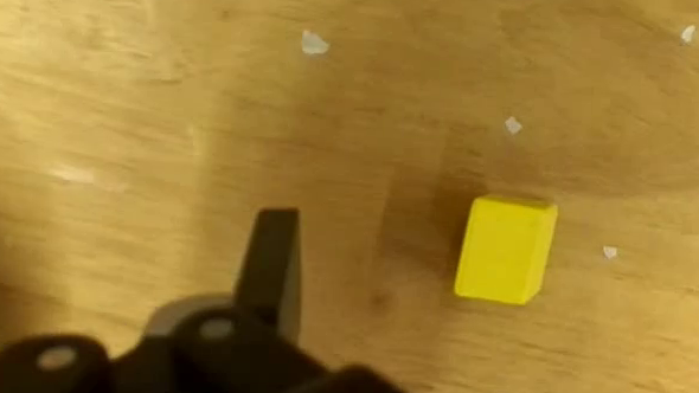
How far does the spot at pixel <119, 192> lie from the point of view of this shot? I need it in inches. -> 9.5 inches
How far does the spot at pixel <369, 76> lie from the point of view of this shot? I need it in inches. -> 9.6 inches
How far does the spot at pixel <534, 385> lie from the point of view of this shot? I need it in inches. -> 10.5 inches
